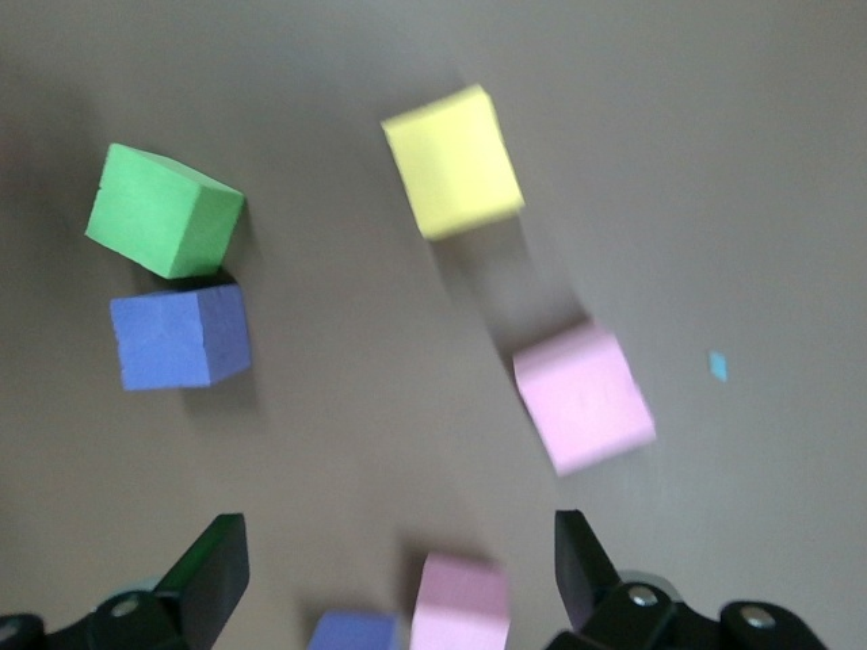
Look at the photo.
1. How far left or right should I steer the arm to line up with the pink block? Answer in cm.
Roughly 2.8 cm right.
2. In the camera on the hand, the pink block is how much up or down from the gripper center line? Answer in cm.
It's 14.2 cm down.
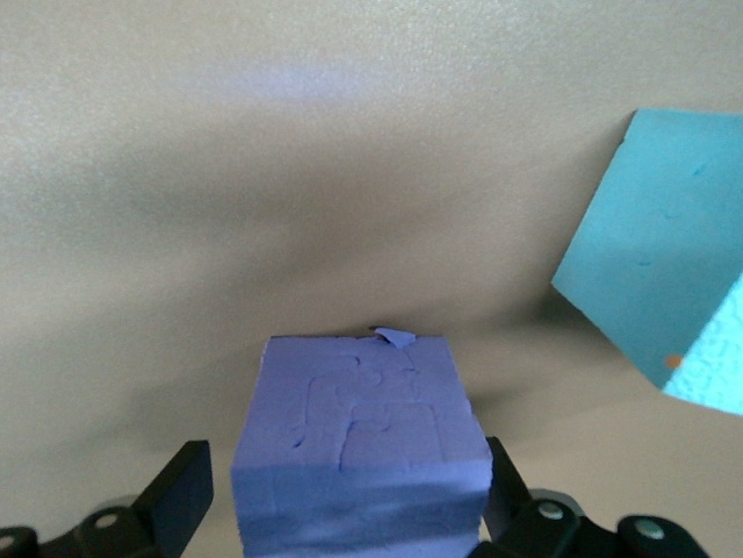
3. How far left or right should I steer the arm to line up with the light-blue cube at (x=662, y=291)? Answer in cm.
Roughly 7.3 cm right.
4. In the camera on the hand, the purple block at (x=358, y=436) is how much up or down from the gripper center line? Answer in cm.
It's 2.8 cm up.
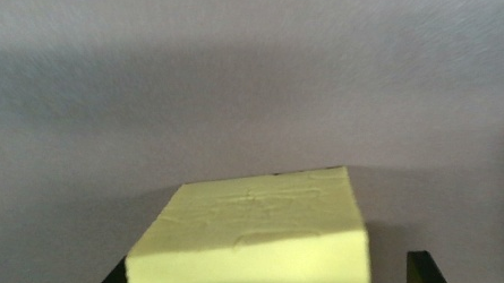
5. How far left or right should I steer the arm to line up with the yellow cube? Answer in cm.
Roughly 0.3 cm left.
